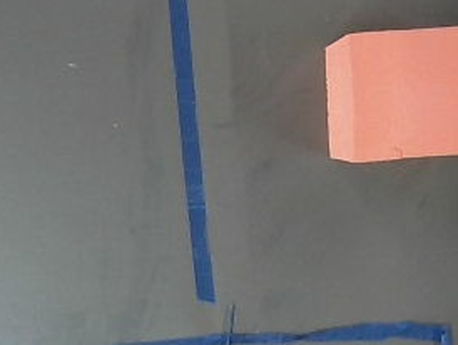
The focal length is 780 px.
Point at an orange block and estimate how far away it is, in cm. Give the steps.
Location: (398, 84)
Endpoints: (399, 30), (407, 157)
Apparent size = √((407 − 399)² + (157 − 30)²) = 127 px
Real size ≈ 5.9 cm
Depth = focal length × real size / apparent size = 780 × 5.9 / 127 = 36.2 cm
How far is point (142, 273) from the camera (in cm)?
42.6
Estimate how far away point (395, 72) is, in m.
0.36
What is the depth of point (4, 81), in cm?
41.2
